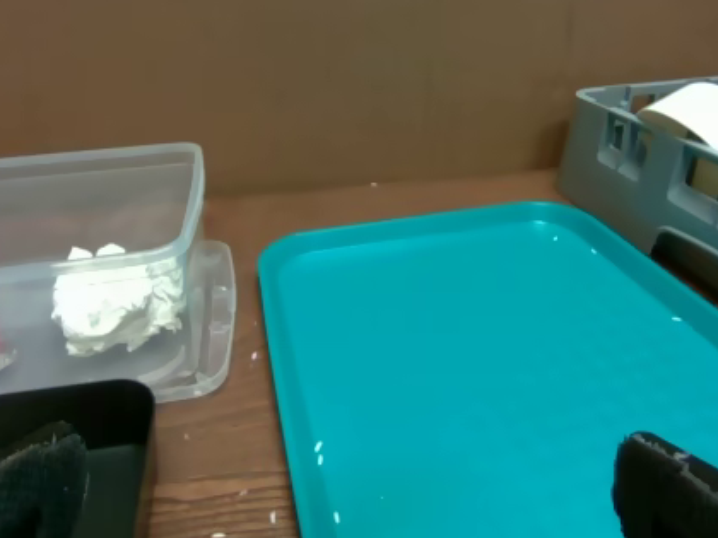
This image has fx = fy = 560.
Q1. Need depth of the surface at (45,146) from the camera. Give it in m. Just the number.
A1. 0.560

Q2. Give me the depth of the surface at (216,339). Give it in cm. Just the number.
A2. 38.8

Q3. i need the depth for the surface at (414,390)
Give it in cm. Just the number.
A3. 34.3

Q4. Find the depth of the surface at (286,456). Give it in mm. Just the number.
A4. 306

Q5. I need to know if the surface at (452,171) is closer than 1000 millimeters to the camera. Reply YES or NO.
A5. YES

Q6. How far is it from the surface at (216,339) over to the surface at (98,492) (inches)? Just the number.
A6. 5.0

